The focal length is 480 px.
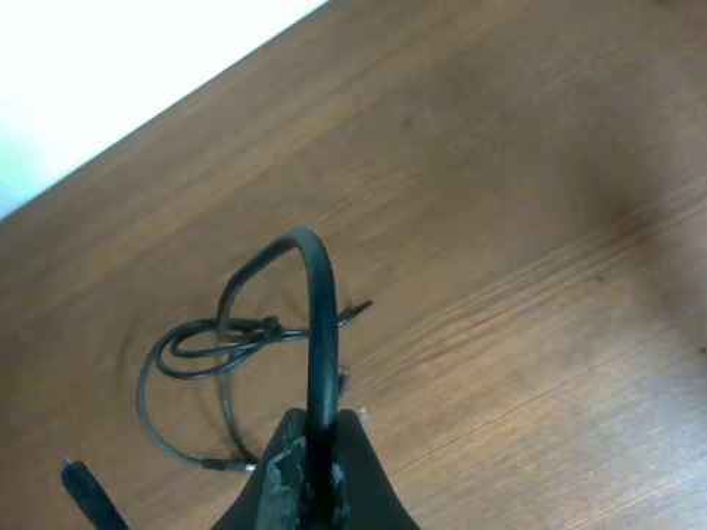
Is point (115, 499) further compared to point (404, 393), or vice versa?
point (115, 499)

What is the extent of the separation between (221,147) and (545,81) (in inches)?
14.03

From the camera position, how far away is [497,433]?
427 mm

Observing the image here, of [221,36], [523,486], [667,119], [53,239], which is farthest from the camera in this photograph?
[53,239]

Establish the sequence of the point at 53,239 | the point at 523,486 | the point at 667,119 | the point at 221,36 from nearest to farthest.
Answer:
1. the point at 523,486
2. the point at 667,119
3. the point at 221,36
4. the point at 53,239

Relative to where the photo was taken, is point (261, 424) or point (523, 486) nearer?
point (523, 486)

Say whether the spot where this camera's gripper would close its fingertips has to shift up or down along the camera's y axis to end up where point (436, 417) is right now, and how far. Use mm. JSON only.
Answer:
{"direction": "down", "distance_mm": 105}

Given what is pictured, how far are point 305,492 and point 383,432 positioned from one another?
0.402 meters

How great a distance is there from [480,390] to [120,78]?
0.496 m

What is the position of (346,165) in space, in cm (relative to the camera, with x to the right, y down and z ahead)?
(-0.8, -10.7, 51.4)

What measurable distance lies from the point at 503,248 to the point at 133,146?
44.9cm

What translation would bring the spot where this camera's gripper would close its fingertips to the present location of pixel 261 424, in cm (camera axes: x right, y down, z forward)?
(-8.6, 12.5, 37.5)

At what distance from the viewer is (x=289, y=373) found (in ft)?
1.561

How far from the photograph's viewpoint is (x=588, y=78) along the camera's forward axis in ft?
1.584

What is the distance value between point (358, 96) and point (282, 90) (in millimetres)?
92

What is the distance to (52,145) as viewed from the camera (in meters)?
0.539

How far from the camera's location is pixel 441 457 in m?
0.432

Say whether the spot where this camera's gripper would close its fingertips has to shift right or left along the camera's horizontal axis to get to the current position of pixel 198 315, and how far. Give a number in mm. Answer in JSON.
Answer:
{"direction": "left", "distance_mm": 163}

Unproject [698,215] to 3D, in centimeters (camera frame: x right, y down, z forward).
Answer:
(30.5, -4.4, 43.5)

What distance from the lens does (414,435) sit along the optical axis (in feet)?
1.445

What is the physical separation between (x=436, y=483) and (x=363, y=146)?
0.340m

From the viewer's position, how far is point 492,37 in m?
0.513

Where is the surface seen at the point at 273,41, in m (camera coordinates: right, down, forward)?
(-0.097, -0.268, 0.569)

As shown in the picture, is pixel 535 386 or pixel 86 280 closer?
pixel 535 386

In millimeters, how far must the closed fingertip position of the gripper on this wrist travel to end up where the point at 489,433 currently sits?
375

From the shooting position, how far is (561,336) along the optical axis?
435mm

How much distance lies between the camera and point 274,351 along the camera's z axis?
0.484 metres
